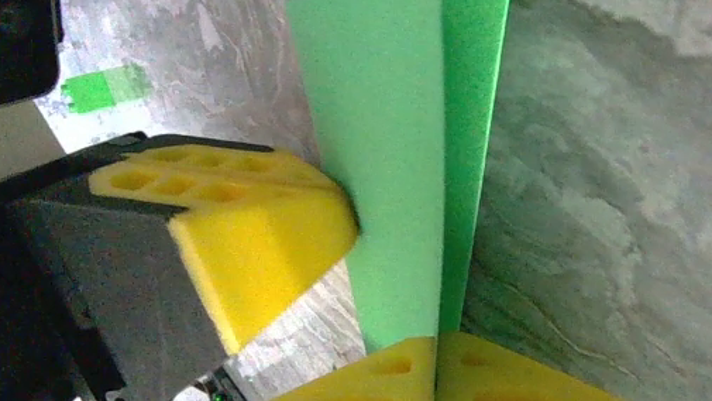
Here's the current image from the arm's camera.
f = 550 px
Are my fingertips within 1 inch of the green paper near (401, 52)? no
